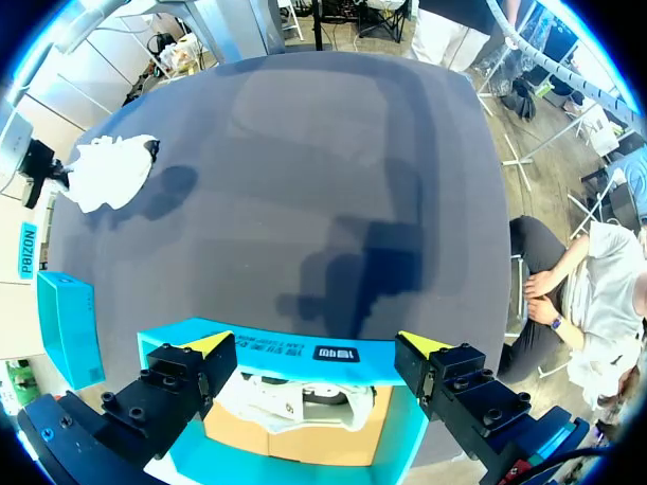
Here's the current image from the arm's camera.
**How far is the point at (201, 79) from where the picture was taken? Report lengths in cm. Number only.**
42.9

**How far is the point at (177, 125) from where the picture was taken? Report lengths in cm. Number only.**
40.8

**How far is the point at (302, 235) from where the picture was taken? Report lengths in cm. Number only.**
35.2

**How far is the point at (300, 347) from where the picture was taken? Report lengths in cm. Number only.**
27.2

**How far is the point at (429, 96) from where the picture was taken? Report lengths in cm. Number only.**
38.5

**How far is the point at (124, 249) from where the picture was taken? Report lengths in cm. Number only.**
37.1

